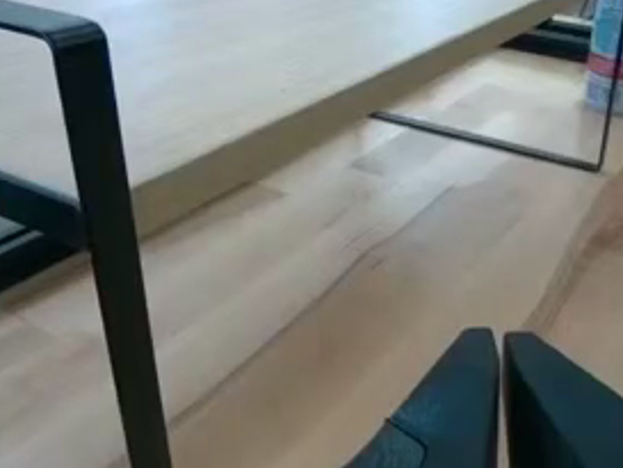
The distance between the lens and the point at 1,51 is 25.0 cm.
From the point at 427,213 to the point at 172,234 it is 15.2 cm.
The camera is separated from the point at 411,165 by 51.5 cm.
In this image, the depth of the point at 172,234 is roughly 44.7 cm.
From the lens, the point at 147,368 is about 17.2 cm away.
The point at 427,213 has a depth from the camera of 45.6 cm.
